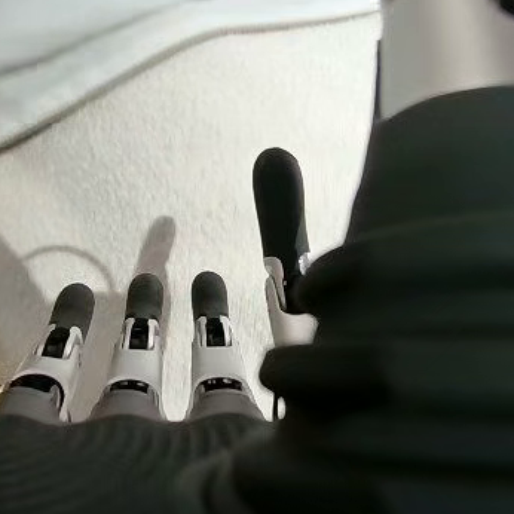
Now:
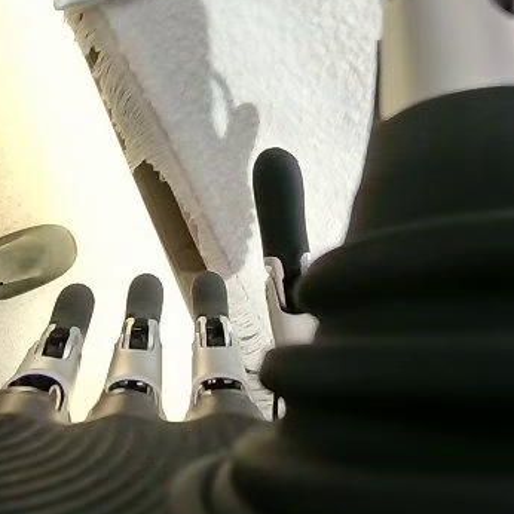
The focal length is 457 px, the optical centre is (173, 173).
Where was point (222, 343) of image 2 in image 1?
on the gripper
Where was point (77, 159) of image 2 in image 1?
out of view
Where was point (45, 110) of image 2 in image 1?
out of view
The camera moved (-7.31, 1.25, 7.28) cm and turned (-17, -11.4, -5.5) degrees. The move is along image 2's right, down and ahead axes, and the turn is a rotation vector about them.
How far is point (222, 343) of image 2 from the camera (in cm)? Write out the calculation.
Match in image 1: it moves with the camera, so can't triangulate
Depth ≈ 11.0 cm
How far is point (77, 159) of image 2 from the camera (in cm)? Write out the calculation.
Match in image 1: out of view, so can't triangulate
Depth ≈ 53.4 cm
